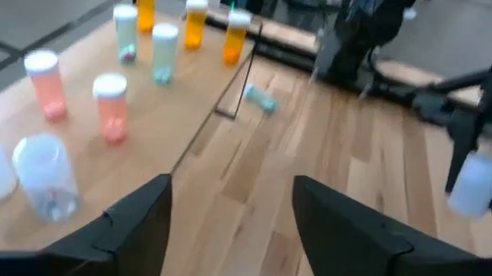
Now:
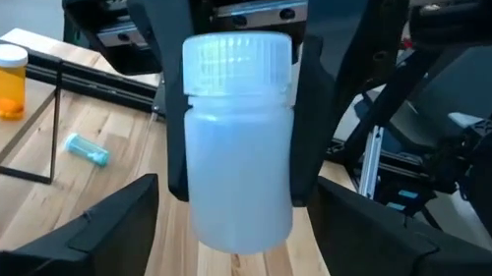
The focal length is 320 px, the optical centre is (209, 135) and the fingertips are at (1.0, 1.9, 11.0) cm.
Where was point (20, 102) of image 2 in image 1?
[238, 54]
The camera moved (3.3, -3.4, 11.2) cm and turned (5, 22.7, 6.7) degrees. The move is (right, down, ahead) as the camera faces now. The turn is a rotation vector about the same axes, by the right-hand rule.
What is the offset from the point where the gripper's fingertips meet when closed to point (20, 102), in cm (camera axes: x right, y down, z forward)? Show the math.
In image 1: (238, 54)
Lens distortion: small
Corrected for the turn = (238, 54) rotated by (-5, -22.7, -6.7) degrees = (100, 85)
Shift in x = 100 - 20 = 80 px
Pixels from centre = 100 - 209 = -109 px
Depth = (focal length × move right - pixels from centre × move ahead) / shift = (320 × 3.3 - (-109) × 11.2) / 80 = (1056 - (-1220.8)) / 80 = 2276.8 / 80 = 28.5 cm
Right of the camera ≈ -17.1 cm
Down from the camera ≈ -2.9 cm
Offset = (right, down, depth) - fingertips = (-17.1, -2.9, 28.5) - (1.0, 1.9, 11.0) = (-18.1, -4.8, 17.5) cm
Between the fingers? no
